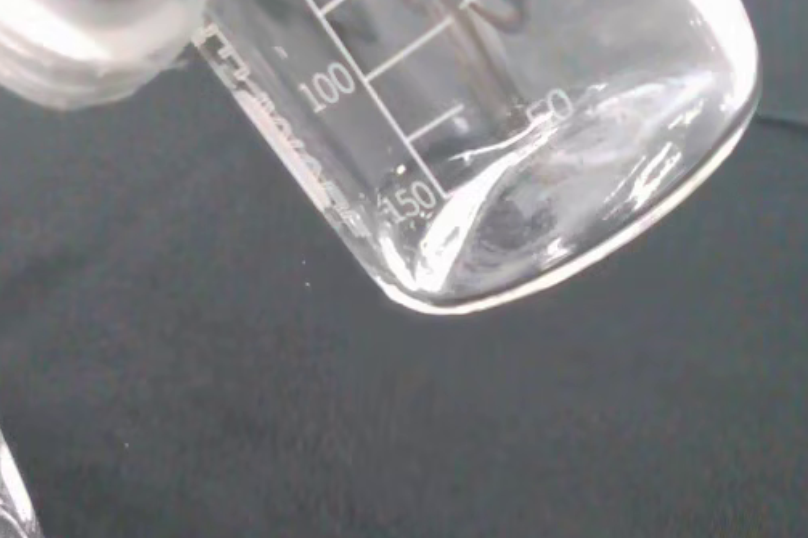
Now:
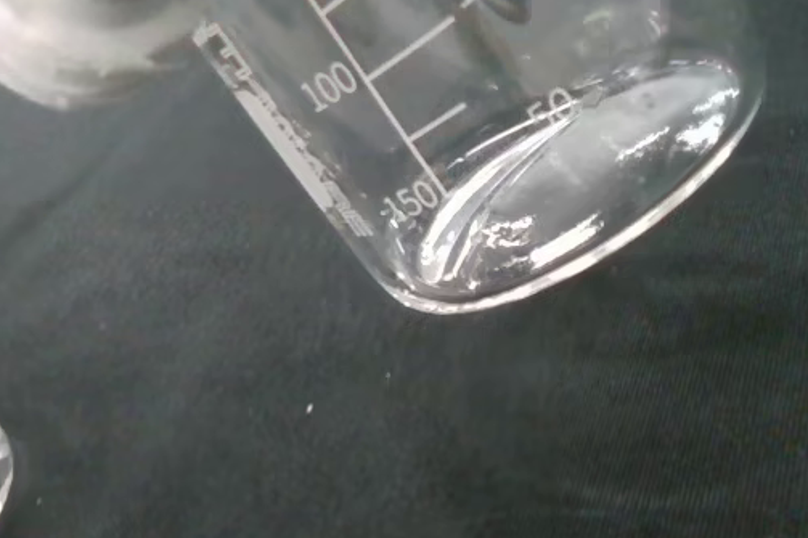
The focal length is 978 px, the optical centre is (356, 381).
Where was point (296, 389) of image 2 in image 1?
out of view
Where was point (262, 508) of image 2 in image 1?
out of view
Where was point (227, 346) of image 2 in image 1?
[238, 516]
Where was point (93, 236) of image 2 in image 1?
[113, 330]
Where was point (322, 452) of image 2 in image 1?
out of view
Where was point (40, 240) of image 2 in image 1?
[58, 308]
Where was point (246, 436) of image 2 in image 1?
out of view
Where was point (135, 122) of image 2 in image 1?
[152, 203]
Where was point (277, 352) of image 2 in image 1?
out of view
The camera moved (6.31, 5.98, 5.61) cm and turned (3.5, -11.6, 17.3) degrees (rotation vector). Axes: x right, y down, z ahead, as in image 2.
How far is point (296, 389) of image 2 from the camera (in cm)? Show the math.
Match in image 1: out of view, so can't triangulate
Estimated depth ~ 18.4 cm
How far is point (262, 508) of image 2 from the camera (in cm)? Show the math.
Match in image 1: out of view, so can't triangulate
Estimated depth ~ 16.2 cm
